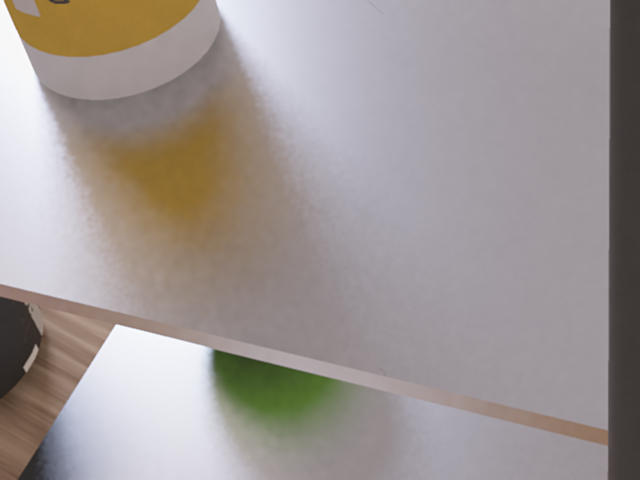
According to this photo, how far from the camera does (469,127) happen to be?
0.998 feet

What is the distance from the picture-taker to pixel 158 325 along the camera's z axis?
0.915ft

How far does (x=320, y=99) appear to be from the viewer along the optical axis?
321 millimetres

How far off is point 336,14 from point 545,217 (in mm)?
99

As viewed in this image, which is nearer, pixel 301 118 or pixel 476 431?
pixel 301 118

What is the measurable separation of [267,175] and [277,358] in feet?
0.181

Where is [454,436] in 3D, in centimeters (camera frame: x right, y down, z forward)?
(4.6, 6.8, 42.5)

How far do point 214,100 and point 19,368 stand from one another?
189mm

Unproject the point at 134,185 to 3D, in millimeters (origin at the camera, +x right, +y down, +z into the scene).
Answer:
(-47, -14, 310)

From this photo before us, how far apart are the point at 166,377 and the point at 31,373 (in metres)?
0.059

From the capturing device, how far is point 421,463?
1.378 feet

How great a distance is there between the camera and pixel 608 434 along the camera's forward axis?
234 millimetres

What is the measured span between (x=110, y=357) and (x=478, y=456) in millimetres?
149

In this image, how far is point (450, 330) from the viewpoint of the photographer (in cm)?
26.2

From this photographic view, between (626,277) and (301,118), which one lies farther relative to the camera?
(301,118)

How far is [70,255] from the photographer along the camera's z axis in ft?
0.974

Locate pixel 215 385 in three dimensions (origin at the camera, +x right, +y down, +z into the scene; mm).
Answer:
(-39, 54, 458)

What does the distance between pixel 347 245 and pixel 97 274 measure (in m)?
0.060

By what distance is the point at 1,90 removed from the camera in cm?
34.7

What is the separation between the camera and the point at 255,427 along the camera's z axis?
0.442 meters

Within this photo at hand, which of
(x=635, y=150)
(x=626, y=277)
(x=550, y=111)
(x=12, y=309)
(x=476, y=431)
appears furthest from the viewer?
(x=12, y=309)

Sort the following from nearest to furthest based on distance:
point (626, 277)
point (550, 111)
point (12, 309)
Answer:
point (626, 277)
point (550, 111)
point (12, 309)

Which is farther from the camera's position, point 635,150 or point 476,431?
point 476,431
